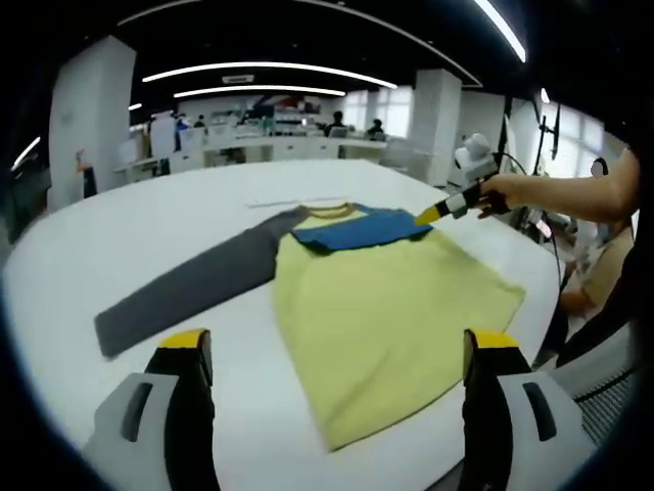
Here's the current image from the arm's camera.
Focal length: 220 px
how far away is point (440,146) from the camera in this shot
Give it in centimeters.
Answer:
386.7 cm
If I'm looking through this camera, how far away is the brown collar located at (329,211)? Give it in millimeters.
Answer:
488 mm
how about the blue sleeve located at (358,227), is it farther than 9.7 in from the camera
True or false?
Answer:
true
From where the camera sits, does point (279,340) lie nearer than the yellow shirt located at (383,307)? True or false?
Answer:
true
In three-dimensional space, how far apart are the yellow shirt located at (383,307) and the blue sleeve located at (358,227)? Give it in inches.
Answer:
7.8 in
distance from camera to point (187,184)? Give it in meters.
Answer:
0.641 m
